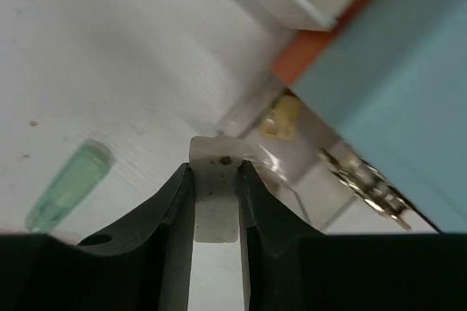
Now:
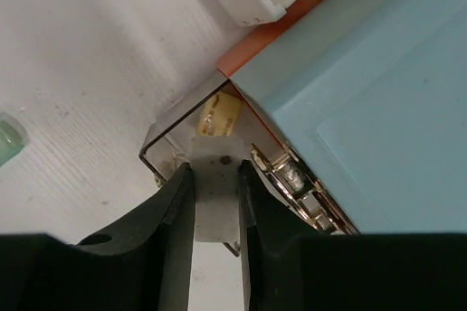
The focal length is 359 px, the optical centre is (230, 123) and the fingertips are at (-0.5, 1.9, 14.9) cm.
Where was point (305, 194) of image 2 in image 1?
[374, 188]
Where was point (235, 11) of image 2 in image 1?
[283, 17]
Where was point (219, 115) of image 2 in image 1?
[280, 115]
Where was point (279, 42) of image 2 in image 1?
[335, 42]
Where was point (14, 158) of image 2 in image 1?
[105, 177]
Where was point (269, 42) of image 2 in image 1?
[324, 43]
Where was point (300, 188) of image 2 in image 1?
[371, 183]
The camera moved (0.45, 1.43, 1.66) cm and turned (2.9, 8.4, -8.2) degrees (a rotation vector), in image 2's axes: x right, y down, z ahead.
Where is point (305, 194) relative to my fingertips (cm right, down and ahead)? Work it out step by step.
Same point in image 1: (374, 188)
Lens distortion: small
With the camera's turn undone = (374, 188) rotated by (-2.9, -8.4, 8.2) degrees = (306, 219)
Disparity in y = 219 - 194 = 25 px
Pixels from centre = 219 - 123 = 96 px
Depth = (focal length · move down - pixels from centre · move ahead) / disparity = (359 · 1.43 - 96 · 1.66) / 25 = (513.37 - 159.36) / 25 = 354.01 / 25 = 14.2 cm
Right of the camera = (x - centre x) · depth / focal length = (305 - 230) · 14.2 / 359 = 3.0 cm
Down from the camera = (y - centre y) · depth / focal length = (194 - 123) · 14.2 / 359 = 2.8 cm
Offset = (right, down, depth) - fingertips = (3.0, 2.8, 14.2) - (-0.5, 1.9, 14.9) = (3.5, 0.9, -0.7) cm
Would the fingertips close on that exact spot? maybe
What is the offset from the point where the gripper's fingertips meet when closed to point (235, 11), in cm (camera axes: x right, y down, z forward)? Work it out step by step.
Same point in image 1: (283, 17)
Lens distortion: small
With the camera's turn undone = (283, 17) rotated by (-2.9, -8.4, 8.2) degrees = (243, 42)
Disparity in y = 42 - 11 = 31 px
Pixels from centre = 42 - 123 = -81 px
Depth = (focal length · move down - pixels from centre · move ahead) / disparity = (359 · 1.43 - (-81) · 1.66) / 31 = (513.37 - (-134.46)) / 31 = 647.83 / 31 = 20.9 cm
Right of the camera = (x - centre x) · depth / focal length = (235 - 230) · 20.9 / 359 = 0.3 cm
Down from the camera = (y - centre y) · depth / focal length = (11 - 123) · 20.9 / 359 = -6.5 cm
Offset = (right, down, depth) - fingertips = (0.3, -6.5, 20.9) - (-0.5, 1.9, 14.9) = (0.8, -8.4, 6.0) cm
Would the fingertips close on that exact spot? no
